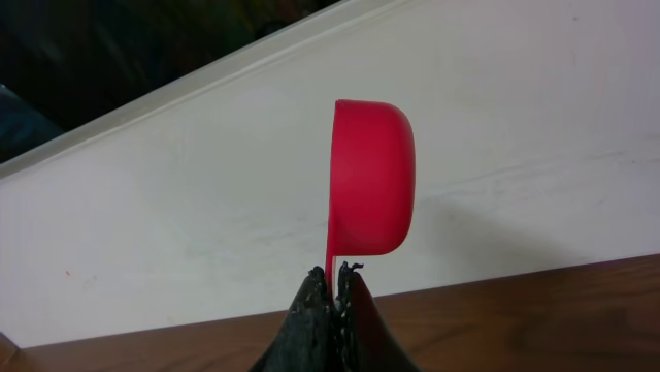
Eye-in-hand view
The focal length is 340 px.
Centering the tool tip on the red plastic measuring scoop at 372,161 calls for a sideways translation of 1.3 centimetres right.
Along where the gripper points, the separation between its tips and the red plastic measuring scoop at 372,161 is 1.6 centimetres.
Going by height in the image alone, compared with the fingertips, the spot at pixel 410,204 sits higher.
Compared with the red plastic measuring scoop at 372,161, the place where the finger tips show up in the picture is lower.
